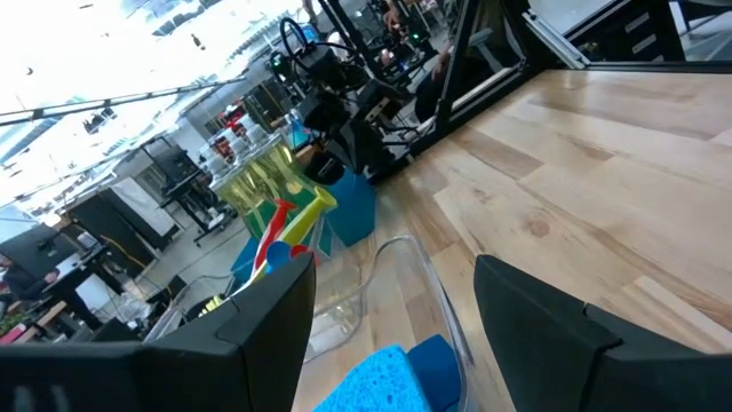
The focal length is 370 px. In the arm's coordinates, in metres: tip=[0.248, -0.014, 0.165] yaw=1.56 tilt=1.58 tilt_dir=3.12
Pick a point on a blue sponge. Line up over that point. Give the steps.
Blue sponge: at (380, 387)
Where the gripper would land: below the image
Gap right in the image ≈ -0.081 m
Gap up in the image ≈ 0.097 m
Image right, in the arm's axes = (cos(yaw), sin(yaw)) = (cos(1.56), sin(1.56)) = (0.011, 1.000)
Image up, in the arm's axes = (-sin(yaw), cos(yaw)) = (-1.000, 0.011)
Move = gap right · image right + gap up · image up = -0.081 · (0.011, 1.000) + 0.097 · (-1.000, 0.011) = (-0.098, -0.080) m
New position = tip + move = (0.248, -0.014) + (-0.098, -0.080) = (0.150, -0.094) m
Distance to move = √((-0.098)² + (-0.080)²) = 0.127 m
Lined up to begin with (within 0.02 m)? 0.127 ≥ 0.02, so no
